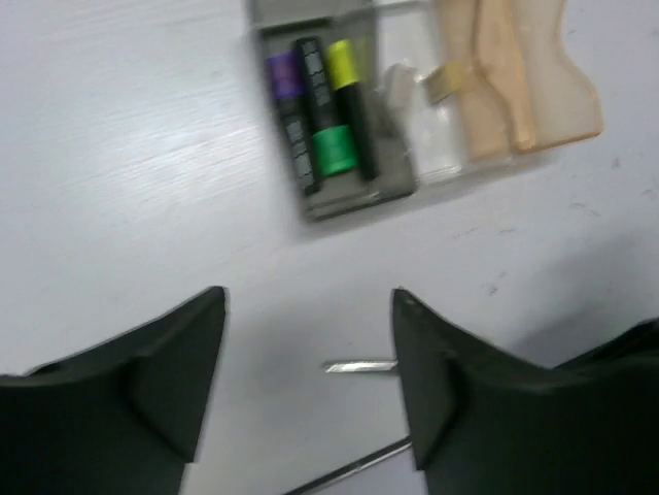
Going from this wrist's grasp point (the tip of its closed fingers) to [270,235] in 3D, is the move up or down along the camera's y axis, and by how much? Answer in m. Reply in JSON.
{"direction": "up", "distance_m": 0.029}

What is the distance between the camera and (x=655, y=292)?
0.41 m

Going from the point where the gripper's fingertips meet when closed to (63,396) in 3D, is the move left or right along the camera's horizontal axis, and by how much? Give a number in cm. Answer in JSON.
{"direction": "left", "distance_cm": 3.2}

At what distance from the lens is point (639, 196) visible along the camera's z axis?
0.40m

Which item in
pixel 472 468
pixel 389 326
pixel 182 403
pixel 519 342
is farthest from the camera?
pixel 519 342

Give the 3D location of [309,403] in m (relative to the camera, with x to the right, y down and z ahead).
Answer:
(-0.010, 0.128, 0.339)

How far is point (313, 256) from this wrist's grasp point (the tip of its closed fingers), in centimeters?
18.3

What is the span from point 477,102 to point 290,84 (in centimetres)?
16.9

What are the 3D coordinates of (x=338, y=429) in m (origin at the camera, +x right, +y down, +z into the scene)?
(0.014, 0.153, 0.346)

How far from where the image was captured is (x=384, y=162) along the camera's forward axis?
33.9cm

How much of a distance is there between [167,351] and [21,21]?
31.1cm

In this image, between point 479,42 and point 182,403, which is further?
point 479,42

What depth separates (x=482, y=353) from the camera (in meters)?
0.09

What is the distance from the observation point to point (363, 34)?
329mm

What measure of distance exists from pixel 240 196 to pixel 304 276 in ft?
0.27

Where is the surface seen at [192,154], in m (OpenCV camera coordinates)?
(-0.099, -0.074, 0.307)

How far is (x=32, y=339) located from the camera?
0.29m

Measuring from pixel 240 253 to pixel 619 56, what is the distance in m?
0.40

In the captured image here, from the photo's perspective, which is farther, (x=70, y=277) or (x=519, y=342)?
(x=519, y=342)

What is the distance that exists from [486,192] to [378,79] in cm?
13.7

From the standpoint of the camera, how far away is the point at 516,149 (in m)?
0.29

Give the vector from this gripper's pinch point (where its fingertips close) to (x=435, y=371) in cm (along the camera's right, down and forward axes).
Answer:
(3.1, 1.0, -6.0)

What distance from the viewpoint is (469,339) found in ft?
0.31

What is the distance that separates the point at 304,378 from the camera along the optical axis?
0.34m

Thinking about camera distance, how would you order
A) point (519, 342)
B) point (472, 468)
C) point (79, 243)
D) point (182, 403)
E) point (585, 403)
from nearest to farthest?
point (585, 403) < point (472, 468) < point (182, 403) < point (79, 243) < point (519, 342)

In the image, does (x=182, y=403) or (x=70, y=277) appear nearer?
(x=182, y=403)

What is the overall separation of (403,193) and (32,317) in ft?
0.99
